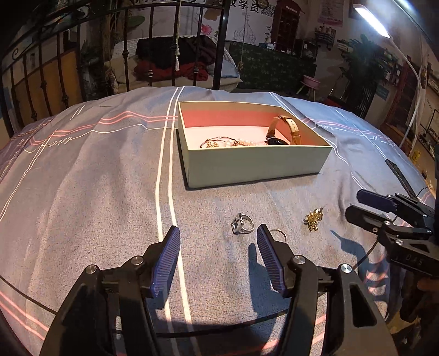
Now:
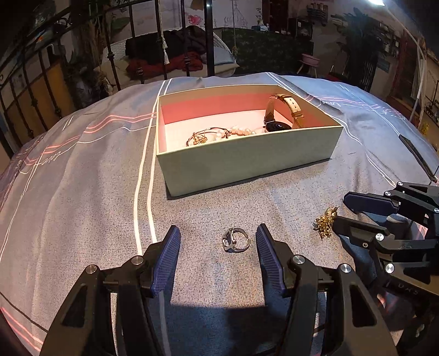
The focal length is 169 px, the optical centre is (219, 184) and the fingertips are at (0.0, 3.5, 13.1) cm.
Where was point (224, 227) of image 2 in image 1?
[233, 215]
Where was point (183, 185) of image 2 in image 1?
[199, 179]
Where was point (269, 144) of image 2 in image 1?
[270, 155]
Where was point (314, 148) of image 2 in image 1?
[306, 163]
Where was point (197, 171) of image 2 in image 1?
[212, 170]
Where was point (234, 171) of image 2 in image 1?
[241, 174]
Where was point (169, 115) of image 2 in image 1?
[188, 120]
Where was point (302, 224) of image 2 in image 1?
[295, 218]
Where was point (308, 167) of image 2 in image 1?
[300, 178]
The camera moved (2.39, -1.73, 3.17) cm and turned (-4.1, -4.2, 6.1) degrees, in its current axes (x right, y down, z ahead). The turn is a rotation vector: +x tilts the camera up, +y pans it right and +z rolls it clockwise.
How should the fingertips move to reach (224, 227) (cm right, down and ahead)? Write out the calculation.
Same point in image 1: (233, 215)
Lens distortion: small
Corrected for the turn = (233, 215) rotated by (4.1, 4.2, -6.1) degrees = (248, 201)
Parallax in y = 201 − 227 = -26 px
Pixels from centre = 201 − 184 = 17 px
Depth = (focal length × move down − pixels from centre × move ahead) ÷ parallax = (169 × (-1.73) − 17 × 3.17) ÷ (-26) = (-292.37 − 53.89) ÷ (-26) = -346.26 ÷ (-26) = 13.3 cm
Right of the camera ≈ 0.5 cm
Down from the camera ≈ 3.5 cm
Offset = (right, down, depth) − fingertips = (0.5, 3.5, 13.3) − (0.0, 3.5, 13.1) = (0.5, 0.0, 0.2) cm
Between the fingers? yes
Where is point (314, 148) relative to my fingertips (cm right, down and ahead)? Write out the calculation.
Same point in image 1: (306, 163)
Lens distortion: too large to triangulate
Depth ≈ 15.6 cm
Right of the camera ≈ 10.1 cm
Down from the camera ≈ -3.8 cm
Offset = (right, down, depth) − fingertips = (10.1, -3.8, 15.6) − (0.0, 3.5, 13.1) = (10.1, -7.3, 2.5) cm
Between the fingers? no
